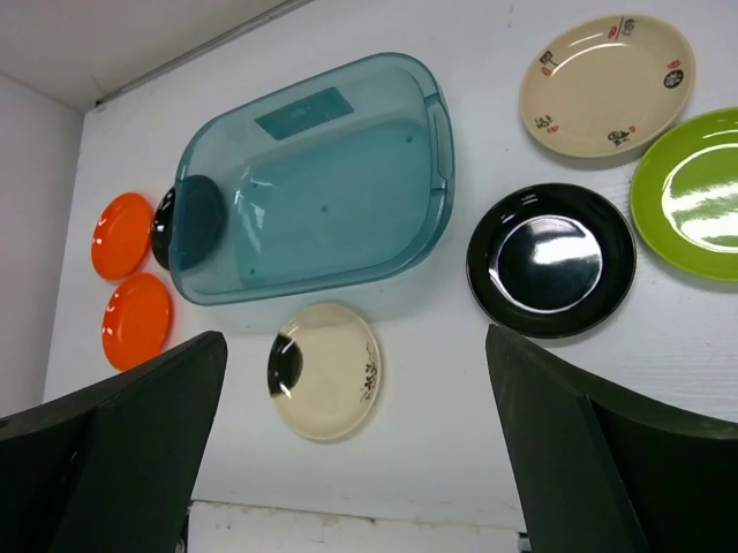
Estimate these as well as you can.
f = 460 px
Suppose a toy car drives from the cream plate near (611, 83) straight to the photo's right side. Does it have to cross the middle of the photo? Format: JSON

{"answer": "no"}

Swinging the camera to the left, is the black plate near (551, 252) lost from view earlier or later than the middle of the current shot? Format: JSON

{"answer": "earlier"}

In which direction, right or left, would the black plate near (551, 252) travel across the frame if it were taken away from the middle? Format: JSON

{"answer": "right"}

